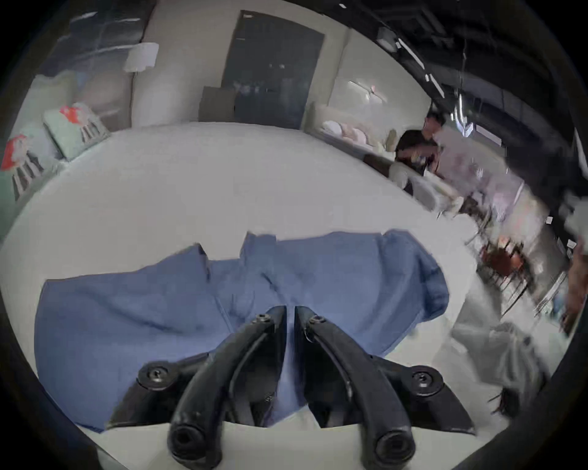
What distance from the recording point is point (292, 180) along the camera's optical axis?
38.5cm

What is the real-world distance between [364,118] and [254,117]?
2.34 metres

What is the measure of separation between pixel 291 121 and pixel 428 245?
3.04 metres

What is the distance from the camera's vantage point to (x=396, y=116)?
315.5 centimetres

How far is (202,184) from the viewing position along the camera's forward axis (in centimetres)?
28.6

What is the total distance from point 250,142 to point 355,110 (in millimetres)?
3398

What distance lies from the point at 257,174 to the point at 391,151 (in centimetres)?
460.4

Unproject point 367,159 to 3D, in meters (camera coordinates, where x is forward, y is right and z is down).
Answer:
(1.741, 0.830, -0.847)

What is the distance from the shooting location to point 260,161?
0.44 m

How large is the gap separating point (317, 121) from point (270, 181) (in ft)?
9.36

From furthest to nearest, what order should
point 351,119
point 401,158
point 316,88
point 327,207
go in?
1. point 351,119
2. point 316,88
3. point 401,158
4. point 327,207

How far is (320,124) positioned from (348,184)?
272.5cm

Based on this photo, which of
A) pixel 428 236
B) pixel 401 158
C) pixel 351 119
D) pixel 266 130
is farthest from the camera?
pixel 351 119

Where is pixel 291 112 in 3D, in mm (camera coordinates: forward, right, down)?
(2495, -56, -2077)

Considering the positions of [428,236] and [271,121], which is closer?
[428,236]

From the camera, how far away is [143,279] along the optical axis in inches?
4.93

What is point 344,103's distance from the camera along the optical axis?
2.64 metres

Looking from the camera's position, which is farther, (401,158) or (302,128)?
(302,128)

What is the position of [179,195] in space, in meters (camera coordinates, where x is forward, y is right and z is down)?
(0.242, -0.189, -0.064)

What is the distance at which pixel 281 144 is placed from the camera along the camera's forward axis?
680 mm

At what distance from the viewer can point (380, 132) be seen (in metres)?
3.35

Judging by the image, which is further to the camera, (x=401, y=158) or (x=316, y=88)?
(x=316, y=88)

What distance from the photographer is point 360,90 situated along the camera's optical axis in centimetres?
250.3
